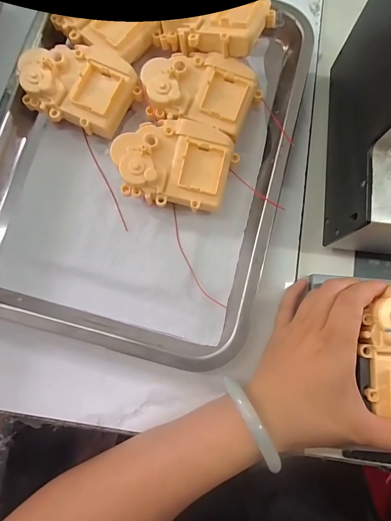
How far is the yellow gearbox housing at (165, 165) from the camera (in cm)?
26.4
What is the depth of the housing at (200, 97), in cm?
27.3
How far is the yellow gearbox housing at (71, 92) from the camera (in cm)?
27.8
